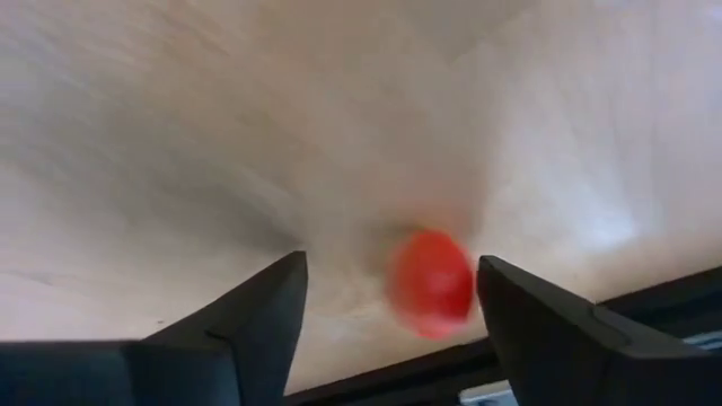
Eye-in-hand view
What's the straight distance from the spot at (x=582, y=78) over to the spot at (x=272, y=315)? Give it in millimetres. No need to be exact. 79
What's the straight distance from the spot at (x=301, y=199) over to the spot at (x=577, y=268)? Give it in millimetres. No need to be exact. 108
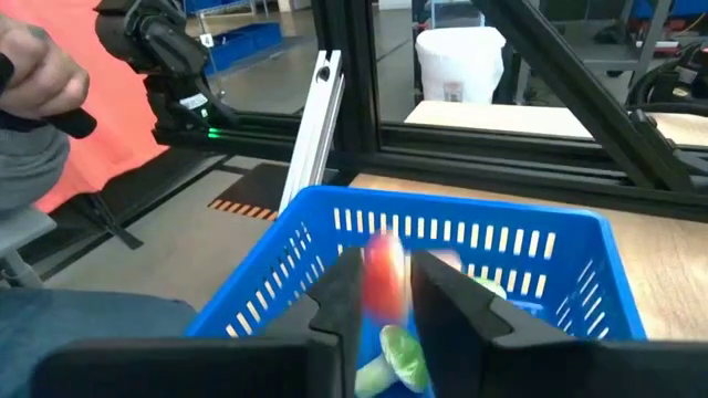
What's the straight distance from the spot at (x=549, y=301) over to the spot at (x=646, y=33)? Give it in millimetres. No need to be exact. 2259
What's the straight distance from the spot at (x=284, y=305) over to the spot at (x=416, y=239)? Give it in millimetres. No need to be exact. 78
